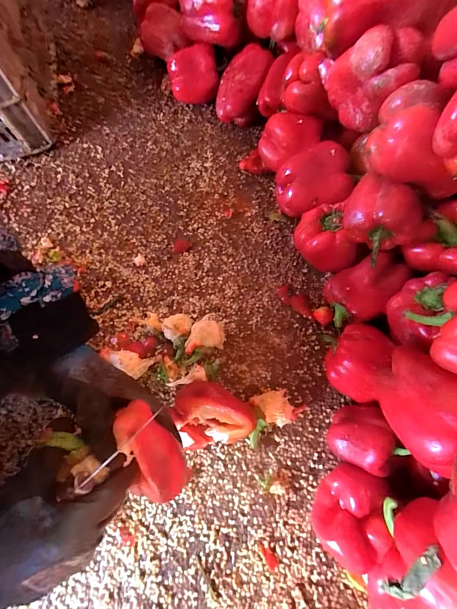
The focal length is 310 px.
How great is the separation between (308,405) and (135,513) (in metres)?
0.259

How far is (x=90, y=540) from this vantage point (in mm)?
236

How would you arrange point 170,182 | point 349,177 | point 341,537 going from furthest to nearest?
point 170,182, point 349,177, point 341,537

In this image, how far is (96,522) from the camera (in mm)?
240

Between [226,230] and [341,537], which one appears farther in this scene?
[226,230]

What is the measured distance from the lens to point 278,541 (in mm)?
373

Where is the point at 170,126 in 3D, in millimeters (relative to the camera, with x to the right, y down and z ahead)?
(-110, -338, 580)

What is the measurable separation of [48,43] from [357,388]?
2.887 feet

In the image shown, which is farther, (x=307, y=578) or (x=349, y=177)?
(x=349, y=177)

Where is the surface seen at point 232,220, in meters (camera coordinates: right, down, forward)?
(0.007, -0.140, 0.512)

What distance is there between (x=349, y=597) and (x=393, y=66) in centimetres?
60.7

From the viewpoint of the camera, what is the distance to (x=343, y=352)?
37.5 centimetres

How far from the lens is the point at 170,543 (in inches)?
14.72

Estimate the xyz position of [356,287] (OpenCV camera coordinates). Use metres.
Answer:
(0.163, -0.021, 0.389)

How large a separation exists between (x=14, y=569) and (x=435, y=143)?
1.594 ft

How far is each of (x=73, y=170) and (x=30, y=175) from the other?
0.264 feet

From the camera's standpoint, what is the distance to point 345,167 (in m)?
0.444

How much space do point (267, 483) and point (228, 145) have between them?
555 mm

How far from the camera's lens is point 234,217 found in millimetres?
514

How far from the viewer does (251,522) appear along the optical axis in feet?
1.246

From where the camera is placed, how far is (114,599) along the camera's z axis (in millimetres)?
357

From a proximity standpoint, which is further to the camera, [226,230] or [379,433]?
[226,230]

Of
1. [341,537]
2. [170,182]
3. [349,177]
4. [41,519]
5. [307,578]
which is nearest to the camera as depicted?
[41,519]
